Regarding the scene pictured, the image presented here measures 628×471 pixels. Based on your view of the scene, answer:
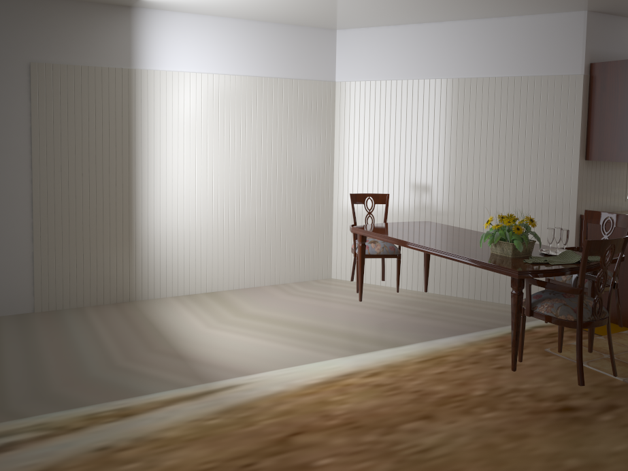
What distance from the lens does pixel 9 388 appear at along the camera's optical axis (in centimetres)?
341

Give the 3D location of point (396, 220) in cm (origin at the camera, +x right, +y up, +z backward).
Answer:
(77, 14, -568)

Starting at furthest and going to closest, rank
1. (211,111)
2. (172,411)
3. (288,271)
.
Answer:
1. (288,271)
2. (211,111)
3. (172,411)

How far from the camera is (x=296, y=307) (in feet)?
16.6

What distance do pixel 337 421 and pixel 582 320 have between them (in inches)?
52.6

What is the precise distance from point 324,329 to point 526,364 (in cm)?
141

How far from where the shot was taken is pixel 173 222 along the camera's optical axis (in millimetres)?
5202

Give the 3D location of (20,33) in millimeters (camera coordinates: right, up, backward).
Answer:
(-2217, 1519, -4387)

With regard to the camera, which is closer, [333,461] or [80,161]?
[333,461]

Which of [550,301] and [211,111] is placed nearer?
[550,301]

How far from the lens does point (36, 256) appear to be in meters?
4.71

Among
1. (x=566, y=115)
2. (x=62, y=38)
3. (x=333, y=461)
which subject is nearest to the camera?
(x=333, y=461)

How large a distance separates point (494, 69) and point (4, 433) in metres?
4.38

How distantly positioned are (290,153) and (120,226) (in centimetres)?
169

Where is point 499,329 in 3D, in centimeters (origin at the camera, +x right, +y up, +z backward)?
(139, -70, -462)

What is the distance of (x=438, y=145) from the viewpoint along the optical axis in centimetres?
538

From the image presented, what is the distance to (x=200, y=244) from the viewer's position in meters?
5.36

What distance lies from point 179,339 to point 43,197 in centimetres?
161

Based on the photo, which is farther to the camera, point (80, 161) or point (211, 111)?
point (211, 111)

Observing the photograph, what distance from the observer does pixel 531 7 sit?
4561 millimetres

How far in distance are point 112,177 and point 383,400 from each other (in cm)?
287

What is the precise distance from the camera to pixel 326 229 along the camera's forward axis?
598 cm

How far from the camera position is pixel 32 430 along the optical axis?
2.96 m
